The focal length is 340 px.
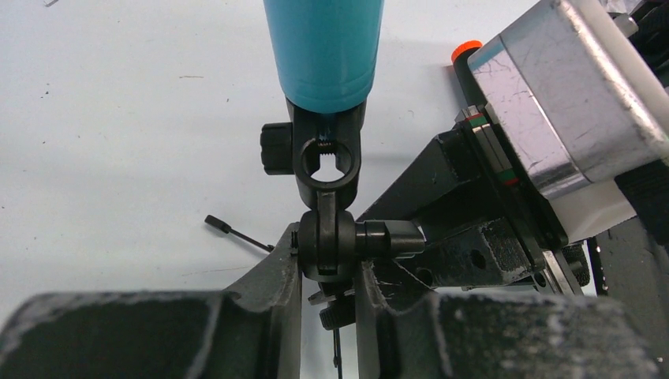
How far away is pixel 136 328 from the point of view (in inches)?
1.26

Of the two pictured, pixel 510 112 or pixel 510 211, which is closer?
pixel 510 112

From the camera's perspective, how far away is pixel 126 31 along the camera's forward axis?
380 mm

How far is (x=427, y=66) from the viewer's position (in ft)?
1.194

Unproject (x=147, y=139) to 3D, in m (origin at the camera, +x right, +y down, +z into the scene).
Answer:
(-0.187, -0.050, 0.334)

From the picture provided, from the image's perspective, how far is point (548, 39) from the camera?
7.2 centimetres

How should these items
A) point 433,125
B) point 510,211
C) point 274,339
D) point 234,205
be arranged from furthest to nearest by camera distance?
point 433,125 > point 234,205 > point 510,211 > point 274,339

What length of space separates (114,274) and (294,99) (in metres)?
0.267

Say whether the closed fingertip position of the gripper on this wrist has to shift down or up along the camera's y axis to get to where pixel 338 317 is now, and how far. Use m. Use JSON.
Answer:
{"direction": "down", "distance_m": 0.037}

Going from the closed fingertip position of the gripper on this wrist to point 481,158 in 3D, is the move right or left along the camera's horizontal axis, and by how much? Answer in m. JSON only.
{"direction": "right", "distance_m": 0.055}

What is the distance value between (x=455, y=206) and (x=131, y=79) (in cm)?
36.8

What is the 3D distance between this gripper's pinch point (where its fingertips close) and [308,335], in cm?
16.1

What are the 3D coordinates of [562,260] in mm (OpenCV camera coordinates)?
(81, 25, 120)

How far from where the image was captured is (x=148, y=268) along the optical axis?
29.3 cm

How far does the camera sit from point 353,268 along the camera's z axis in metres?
0.116

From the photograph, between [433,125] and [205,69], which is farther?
[205,69]

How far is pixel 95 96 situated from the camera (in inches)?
13.81

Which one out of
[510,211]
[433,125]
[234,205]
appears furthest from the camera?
[433,125]

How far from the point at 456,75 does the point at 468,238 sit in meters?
0.285

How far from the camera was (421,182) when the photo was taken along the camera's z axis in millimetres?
142

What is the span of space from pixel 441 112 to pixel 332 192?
26.7 cm

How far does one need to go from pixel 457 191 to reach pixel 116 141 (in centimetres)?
33.7

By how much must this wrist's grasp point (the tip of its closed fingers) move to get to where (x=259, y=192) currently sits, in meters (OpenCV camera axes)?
(-0.070, -0.017, 0.167)

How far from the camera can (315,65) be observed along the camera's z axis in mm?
107

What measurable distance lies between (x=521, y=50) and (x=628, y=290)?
1.032 ft

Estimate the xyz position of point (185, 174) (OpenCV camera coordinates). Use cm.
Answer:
(-14.4, -1.4, 32.2)

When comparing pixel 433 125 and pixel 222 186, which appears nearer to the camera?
pixel 222 186
